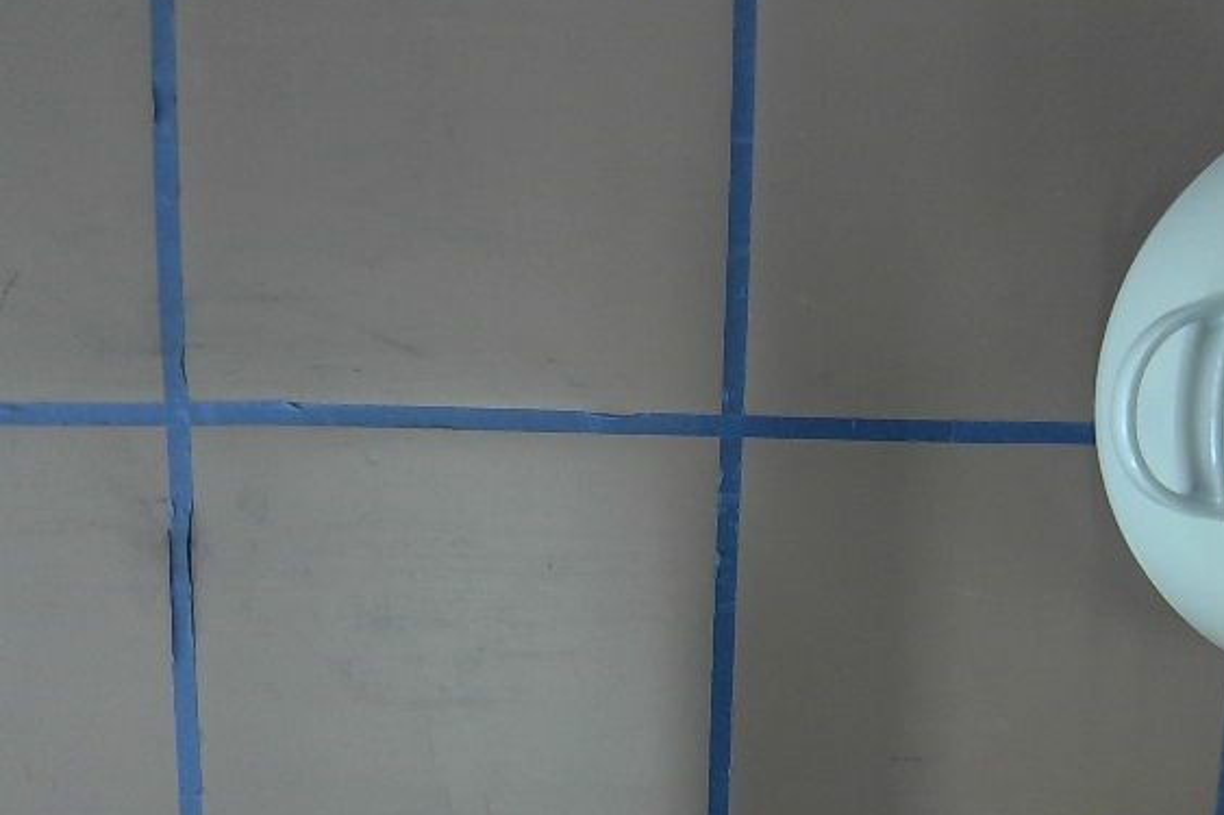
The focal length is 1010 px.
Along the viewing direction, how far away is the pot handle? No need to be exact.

325 millimetres

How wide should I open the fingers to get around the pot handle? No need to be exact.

35 millimetres

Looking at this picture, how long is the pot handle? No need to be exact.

65 millimetres

